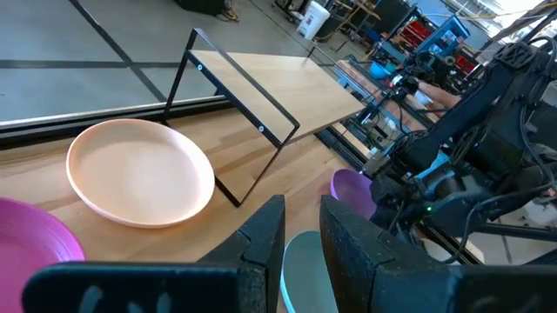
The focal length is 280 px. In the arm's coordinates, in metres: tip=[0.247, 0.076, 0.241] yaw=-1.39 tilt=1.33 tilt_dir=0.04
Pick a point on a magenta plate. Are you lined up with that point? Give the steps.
Magenta plate: at (39, 243)
Where the gripper would land if lowered vertically: below the picture
Offset right in the picture ≈ -0.134 m
Offset up in the picture ≈ 0.088 m
Picture right, in the arm's axes = (cos(yaw), sin(yaw)) = (cos(-1.39), sin(-1.39)) = (0.180, -0.984)
Picture up, in the arm's axes = (-sin(yaw), cos(yaw)) = (0.984, 0.180)
Move = offset right * picture right + offset up * picture up = -0.134 * (0.180, -0.984) + 0.088 * (0.984, 0.180) = (0.062, 0.148) m
Target = tip + move = (0.247, 0.076) + (0.062, 0.148) = (0.309, 0.224) m
Distance to move = sqrt(0.062^2 + 0.148^2) = 0.160 m
Lined up (within 0.02 m)? 0.160 >= 0.02, so no
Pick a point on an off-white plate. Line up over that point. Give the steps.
Off-white plate: at (140, 169)
Where the gripper would land if lowered vertically: below the picture
Offset right in the picture ≈ -0.096 m
Offset up in the picture ≈ 0.235 m
Picture right, in the arm's axes = (cos(yaw), sin(yaw)) = (cos(-1.39), sin(-1.39)) = (0.180, -0.984)
Picture up, in the arm's axes = (-sin(yaw), cos(yaw)) = (0.984, 0.180)
Move = offset right * picture right + offset up * picture up = -0.096 * (0.180, -0.984) + 0.235 * (0.984, 0.180) = (0.214, 0.137) m
Target = tip + move = (0.247, 0.076) + (0.214, 0.137) = (0.461, 0.213) m
Distance to move = sqrt(0.214^2 + 0.137^2) = 0.254 m
Lined up before moving (within 0.02 m)? 0.254 >= 0.02, so no
